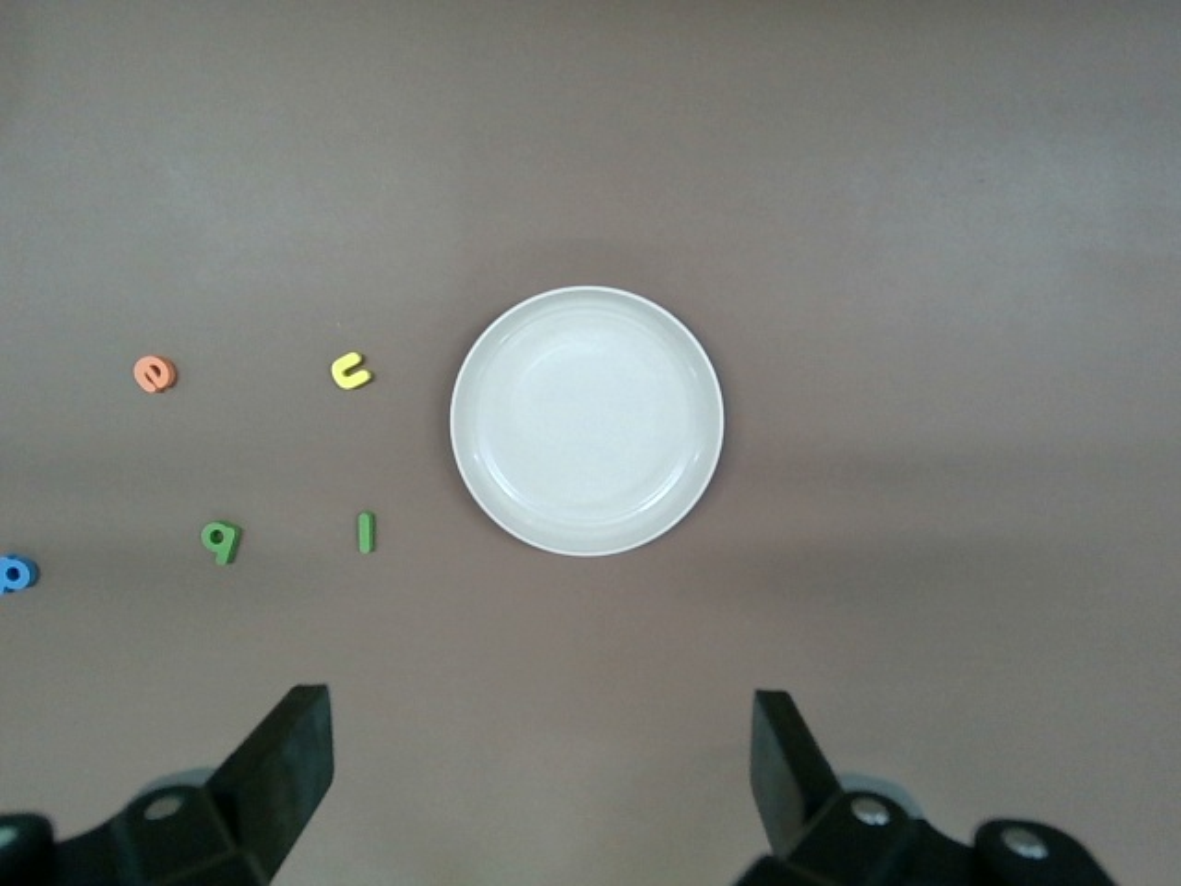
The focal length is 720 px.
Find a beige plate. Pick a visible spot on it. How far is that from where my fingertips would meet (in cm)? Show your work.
Where the fingertips would meet: pixel (548, 706), depth ≈ 16.4 cm
Beige plate: pixel (589, 423), depth ≈ 53.8 cm
Forward = object depth − fingertip depth = 53.8 − 16.4 = 37.4 cm
Right of the fingertips ≈ 0.7 cm
Down from the fingertips ≈ -7.6 cm
Total distance = √(forward² + right² + down²) = √(37.4² + 0.7² + (-7.6)²) = 38.2 cm
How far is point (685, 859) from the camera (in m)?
0.618
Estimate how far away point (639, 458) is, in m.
0.542
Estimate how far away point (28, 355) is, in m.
0.527
